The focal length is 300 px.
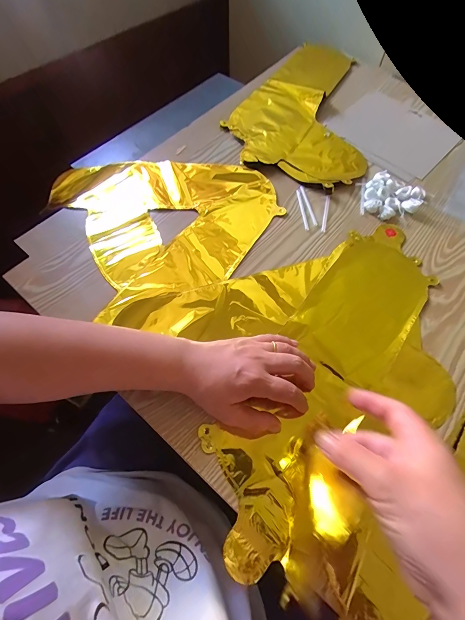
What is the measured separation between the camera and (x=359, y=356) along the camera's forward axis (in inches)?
13.85

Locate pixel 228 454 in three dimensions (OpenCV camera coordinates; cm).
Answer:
(-0.4, 14.5, 30.1)

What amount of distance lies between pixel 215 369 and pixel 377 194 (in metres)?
0.383

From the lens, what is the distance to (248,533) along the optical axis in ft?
0.876

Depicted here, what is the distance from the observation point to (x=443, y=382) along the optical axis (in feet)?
1.108

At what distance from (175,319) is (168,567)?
0.248 metres

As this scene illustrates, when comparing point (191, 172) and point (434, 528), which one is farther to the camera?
point (191, 172)

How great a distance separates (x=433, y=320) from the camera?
14.94 inches

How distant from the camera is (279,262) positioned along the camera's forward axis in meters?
0.419

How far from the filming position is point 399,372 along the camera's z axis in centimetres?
34.2

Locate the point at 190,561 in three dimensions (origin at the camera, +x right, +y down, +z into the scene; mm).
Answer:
(-40, 241, 287)

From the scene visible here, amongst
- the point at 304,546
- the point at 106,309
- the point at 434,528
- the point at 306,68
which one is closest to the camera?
the point at 434,528

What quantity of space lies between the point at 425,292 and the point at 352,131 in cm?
38.9

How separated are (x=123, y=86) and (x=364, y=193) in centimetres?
82.6

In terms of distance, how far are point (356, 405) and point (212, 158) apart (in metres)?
0.459

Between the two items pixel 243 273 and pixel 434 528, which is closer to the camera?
pixel 434 528

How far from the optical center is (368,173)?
50.8 cm

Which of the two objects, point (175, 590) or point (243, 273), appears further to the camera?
point (243, 273)

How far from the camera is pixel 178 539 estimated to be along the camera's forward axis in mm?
309

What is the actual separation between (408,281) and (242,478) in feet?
1.048

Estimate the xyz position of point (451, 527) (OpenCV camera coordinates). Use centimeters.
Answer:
(10.6, 10.6, 14.6)

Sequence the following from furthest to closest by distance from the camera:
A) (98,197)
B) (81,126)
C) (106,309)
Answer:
(81,126) → (98,197) → (106,309)

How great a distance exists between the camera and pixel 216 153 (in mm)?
532
